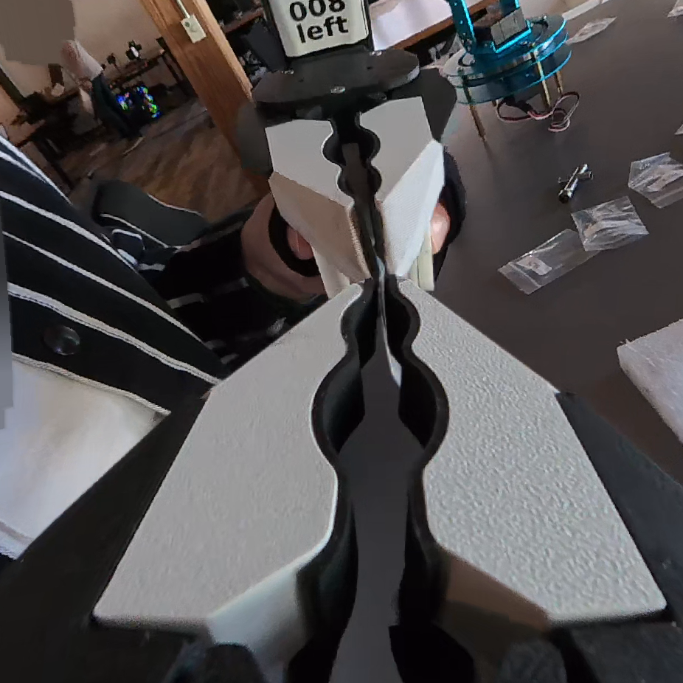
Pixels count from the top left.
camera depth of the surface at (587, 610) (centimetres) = 6
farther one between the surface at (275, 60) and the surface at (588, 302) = surface at (275, 60)
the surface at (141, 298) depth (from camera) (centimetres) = 35
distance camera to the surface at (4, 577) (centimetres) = 7
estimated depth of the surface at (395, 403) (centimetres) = 37
